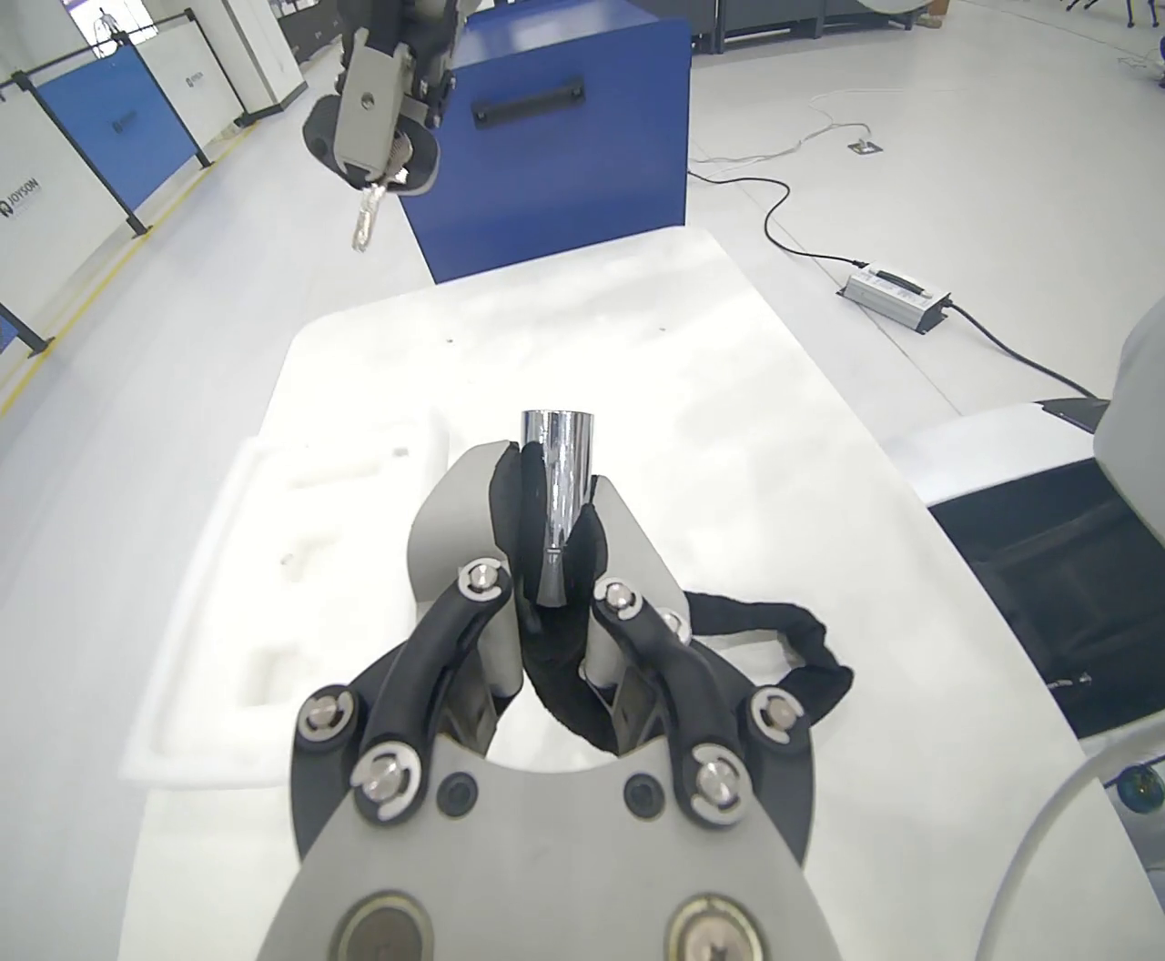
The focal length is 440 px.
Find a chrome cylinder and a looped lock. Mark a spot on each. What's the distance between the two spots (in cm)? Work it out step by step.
Chrome cylinder: at (559, 456), depth ≈ 10.8 cm
Looped lock: at (823, 662), depth ≈ 26.2 cm
Difference in the image plane ≈ 20.0 cm
Depth difference = 26.2 - 10.8 = 15.4 cm
Total distance = sqrt(difference in the image plane^2 + depth difference^2) = sqrt(20.0^2 + 15.4^2) = 25.2 cm
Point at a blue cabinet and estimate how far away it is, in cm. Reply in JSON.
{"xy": [566, 136], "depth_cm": 54.8}
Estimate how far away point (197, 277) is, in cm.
233.3
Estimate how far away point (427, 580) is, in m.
0.091
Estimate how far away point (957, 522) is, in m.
0.590
